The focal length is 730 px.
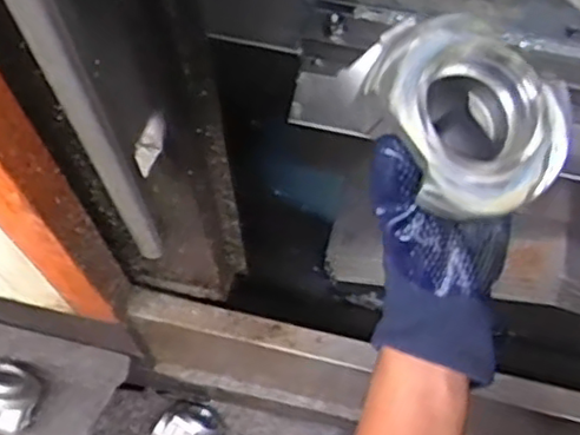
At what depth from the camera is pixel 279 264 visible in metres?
1.27

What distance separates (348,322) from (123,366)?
15.49 inches

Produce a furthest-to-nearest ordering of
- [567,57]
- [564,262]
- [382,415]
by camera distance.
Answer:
[564,262] > [567,57] > [382,415]

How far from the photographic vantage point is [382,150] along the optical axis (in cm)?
41.1

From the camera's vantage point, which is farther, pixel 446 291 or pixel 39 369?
pixel 39 369

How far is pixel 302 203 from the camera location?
1.23m

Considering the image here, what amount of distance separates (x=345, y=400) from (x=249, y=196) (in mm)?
367

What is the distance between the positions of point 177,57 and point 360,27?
408 mm

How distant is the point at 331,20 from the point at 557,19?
0.28 m

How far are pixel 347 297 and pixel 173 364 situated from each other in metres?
0.29

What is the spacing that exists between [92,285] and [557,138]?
0.58 meters

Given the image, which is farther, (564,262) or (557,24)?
(564,262)

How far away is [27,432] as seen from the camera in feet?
3.42

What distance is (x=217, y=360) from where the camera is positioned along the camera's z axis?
1.14 metres

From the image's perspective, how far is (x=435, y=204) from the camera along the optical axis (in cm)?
39.2

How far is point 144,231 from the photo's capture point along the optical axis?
0.65 m

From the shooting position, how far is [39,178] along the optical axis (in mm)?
650

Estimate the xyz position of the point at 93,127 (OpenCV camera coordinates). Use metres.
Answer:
(-0.136, -0.062, 0.509)

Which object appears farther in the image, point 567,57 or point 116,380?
point 116,380

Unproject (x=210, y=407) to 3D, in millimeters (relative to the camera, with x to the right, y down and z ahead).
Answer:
(-149, 356, 1375)

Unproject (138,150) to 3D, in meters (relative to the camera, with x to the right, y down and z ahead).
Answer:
(-0.132, -0.059, 0.640)

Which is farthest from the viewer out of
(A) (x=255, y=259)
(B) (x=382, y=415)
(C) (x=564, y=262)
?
(A) (x=255, y=259)

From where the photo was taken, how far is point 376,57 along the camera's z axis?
1.370ft
